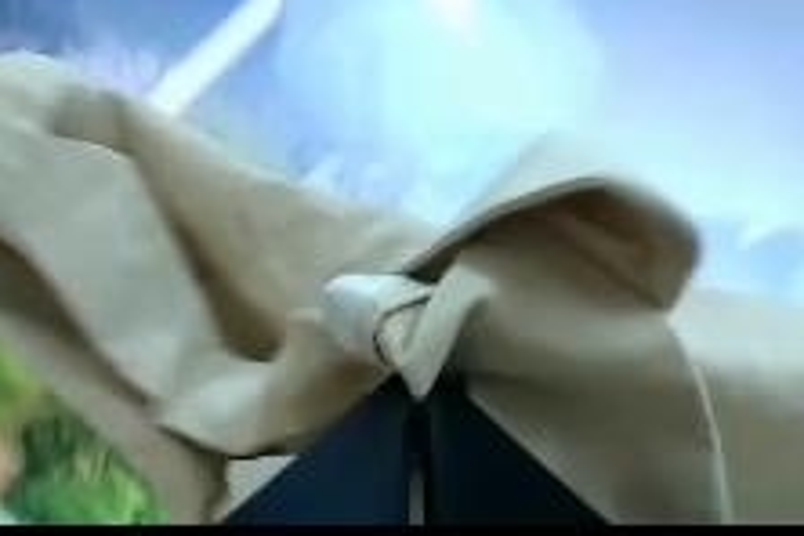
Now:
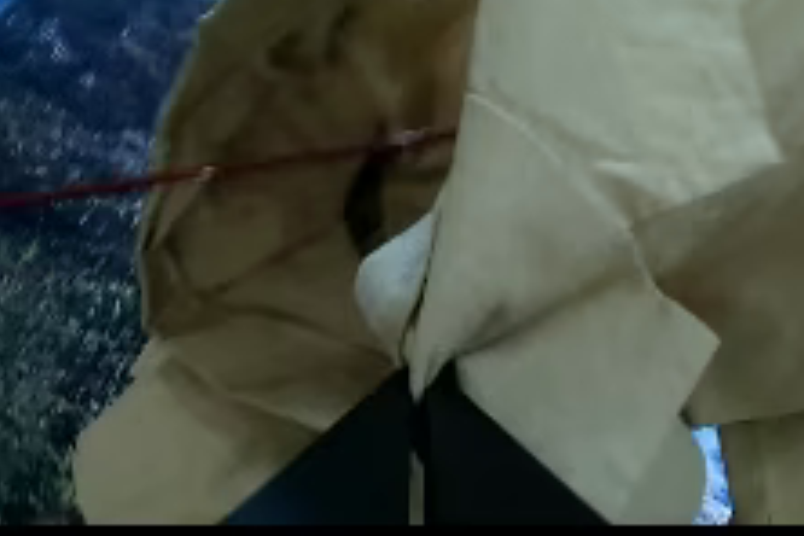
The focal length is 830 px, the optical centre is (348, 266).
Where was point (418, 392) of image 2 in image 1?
on the gripper
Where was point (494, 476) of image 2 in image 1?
on the gripper
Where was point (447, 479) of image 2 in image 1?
on the gripper
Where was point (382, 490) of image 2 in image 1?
on the gripper
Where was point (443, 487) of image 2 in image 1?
on the gripper
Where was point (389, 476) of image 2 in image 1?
on the gripper
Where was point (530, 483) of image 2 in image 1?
on the gripper
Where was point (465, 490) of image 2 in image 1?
on the gripper
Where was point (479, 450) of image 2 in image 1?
on the gripper
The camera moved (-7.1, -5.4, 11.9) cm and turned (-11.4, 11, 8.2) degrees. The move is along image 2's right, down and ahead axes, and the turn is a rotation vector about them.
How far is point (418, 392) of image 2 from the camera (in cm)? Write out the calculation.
In image 1: it moves with the camera, so can't triangulate
Estimated depth ≈ 15.0 cm
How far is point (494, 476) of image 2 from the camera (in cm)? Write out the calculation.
In image 1: it moves with the camera, so can't triangulate
Estimated depth ≈ 11.6 cm
